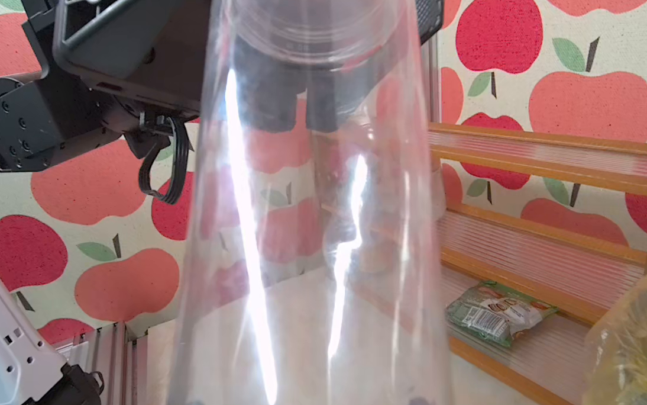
What's the depth to the green packet at column 500, row 314? Answer: 60.5 cm
Please compare the surface at column 634, row 21 and the surface at column 297, row 282 and say which is nearer to the camera. Answer: the surface at column 297, row 282
Check which of the surface at column 7, row 164 and the surface at column 154, row 262 is farther from the camera. Answer: the surface at column 154, row 262
Tell me the distance from the viewpoint to the surface at column 161, row 317. Answer: 80.8 cm
distance from camera to the surface at column 475, row 22? Answer: 77.6 cm
From this vantage point, how far off is the surface at column 162, row 309? Answer: 80.4 cm
Roughly how far is the surface at column 475, row 22 from the green packet at column 500, row 314 in the actual scene? Answer: 50.6 cm
